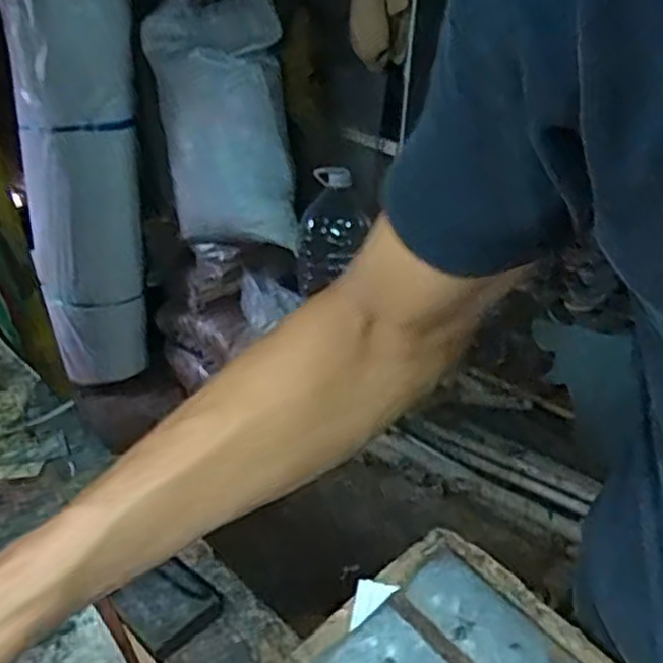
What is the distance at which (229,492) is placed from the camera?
1.219 feet

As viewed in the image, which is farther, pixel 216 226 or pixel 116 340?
pixel 116 340

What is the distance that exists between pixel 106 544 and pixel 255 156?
1.428 metres

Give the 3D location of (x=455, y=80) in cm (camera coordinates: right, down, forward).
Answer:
(4.9, -10.0, 28.5)

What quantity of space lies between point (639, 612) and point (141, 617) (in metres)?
0.299

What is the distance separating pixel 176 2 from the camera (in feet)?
6.578

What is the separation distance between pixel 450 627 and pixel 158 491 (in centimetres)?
19.5

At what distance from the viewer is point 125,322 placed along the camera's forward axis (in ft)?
6.840

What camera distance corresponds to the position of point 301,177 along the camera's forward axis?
176.7 centimetres

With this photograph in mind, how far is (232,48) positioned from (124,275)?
697mm

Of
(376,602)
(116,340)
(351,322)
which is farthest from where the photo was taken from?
(116,340)

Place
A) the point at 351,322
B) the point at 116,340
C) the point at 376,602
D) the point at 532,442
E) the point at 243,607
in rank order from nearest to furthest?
the point at 351,322 → the point at 376,602 → the point at 243,607 → the point at 532,442 → the point at 116,340

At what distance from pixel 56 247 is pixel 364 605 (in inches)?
65.86

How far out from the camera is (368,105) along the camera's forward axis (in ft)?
5.967

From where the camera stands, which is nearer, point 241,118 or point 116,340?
point 241,118

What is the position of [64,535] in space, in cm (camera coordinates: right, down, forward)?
(-12.5, 9.5, 34.7)

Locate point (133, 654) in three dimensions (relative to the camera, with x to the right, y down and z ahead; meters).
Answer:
(-0.123, 0.200, 0.465)

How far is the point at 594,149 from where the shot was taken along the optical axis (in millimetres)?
224

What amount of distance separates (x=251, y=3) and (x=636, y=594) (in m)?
1.776

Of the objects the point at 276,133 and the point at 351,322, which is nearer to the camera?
the point at 351,322

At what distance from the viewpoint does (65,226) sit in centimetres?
190.3

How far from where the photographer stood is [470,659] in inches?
16.46

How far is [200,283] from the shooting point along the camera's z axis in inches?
75.79
